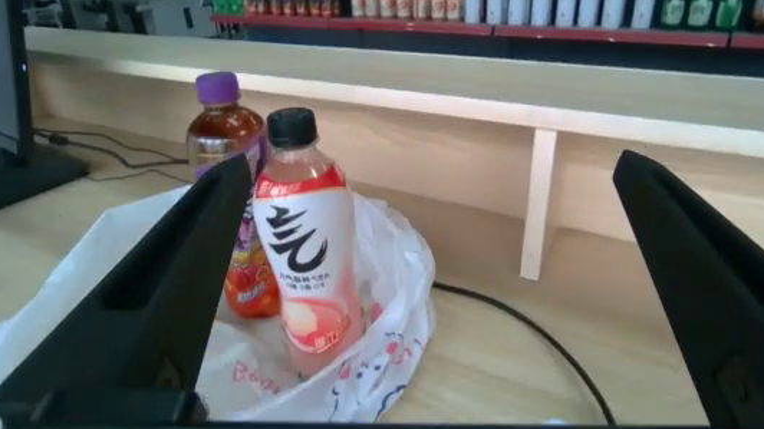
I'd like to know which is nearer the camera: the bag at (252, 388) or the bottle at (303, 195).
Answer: The bottle.
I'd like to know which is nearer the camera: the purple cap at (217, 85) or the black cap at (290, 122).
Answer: The black cap.
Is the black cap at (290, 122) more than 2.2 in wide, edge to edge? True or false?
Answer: False
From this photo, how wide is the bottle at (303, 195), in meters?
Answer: Something like 0.058 m.
